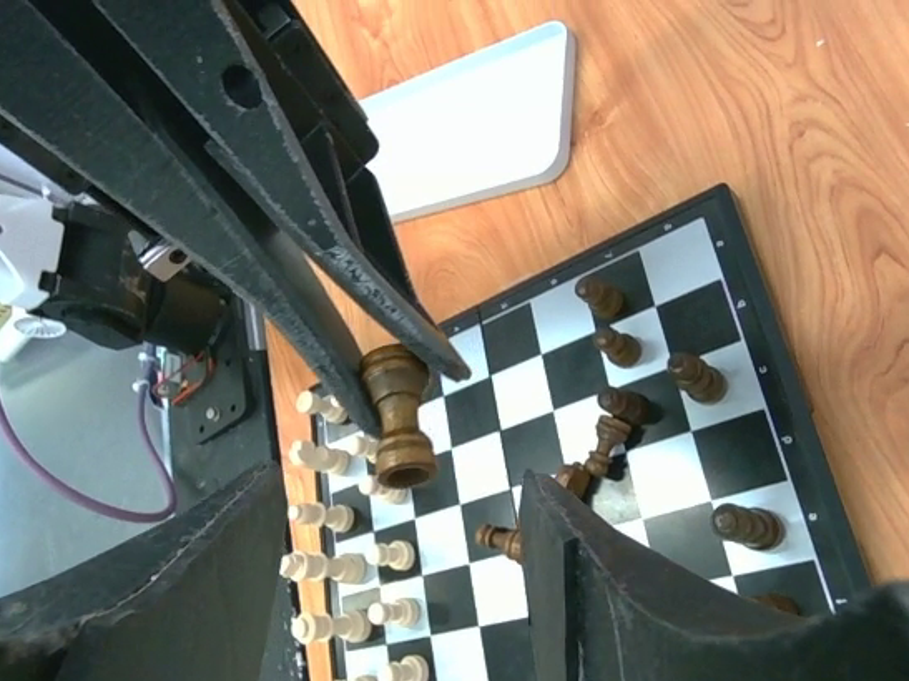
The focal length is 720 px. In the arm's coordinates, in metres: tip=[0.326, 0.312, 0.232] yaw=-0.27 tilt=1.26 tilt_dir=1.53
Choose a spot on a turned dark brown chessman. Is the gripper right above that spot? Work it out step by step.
Turned dark brown chessman: at (393, 372)
Where the gripper would land: (436, 489)
Error right in the picture ≈ -0.007 m
Error up in the picture ≈ 0.027 m
Picture right, in the arm's axes = (cos(yaw), sin(yaw)) = (cos(-0.27), sin(-0.27)) = (0.964, -0.267)
Picture up, in the arm's axes = (-sin(yaw), cos(yaw)) = (0.267, 0.964)
Move = error right · picture right + error up · picture up = -0.007 · (0.964, -0.267) + 0.027 · (0.267, 0.964) = (0.000, 0.028) m
New position = tip + move = (0.326, 0.312) + (0.000, 0.028) = (0.326, 0.340) m
Length of the move = √(0.000² + 0.028²) = 0.028 m
Lined up (within 0.02 m)? 0.028 ≥ 0.02, so no
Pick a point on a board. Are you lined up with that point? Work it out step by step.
Board: at (722, 452)
Where the gripper would land: (436, 489)
Error right in the picture ≈ 0.017 m
Error up in the picture ≈ 0.039 m
Picture right, in the arm's axes = (cos(yaw), sin(yaw)) = (cos(-0.27), sin(-0.27)) = (0.964, -0.267)
Picture up, in the arm's axes = (-sin(yaw), cos(yaw)) = (0.267, 0.964)
Move = error right · picture right + error up · picture up = 0.017 · (0.964, -0.267) + 0.039 · (0.267, 0.964) = (0.027, 0.033) m
New position = tip + move = (0.326, 0.312) + (0.027, 0.033) = (0.353, 0.345) m
Length of the move = √(0.027² + 0.033²) = 0.043 m
Lined up (within 0.02 m)? 0.043 ≥ 0.02, so no
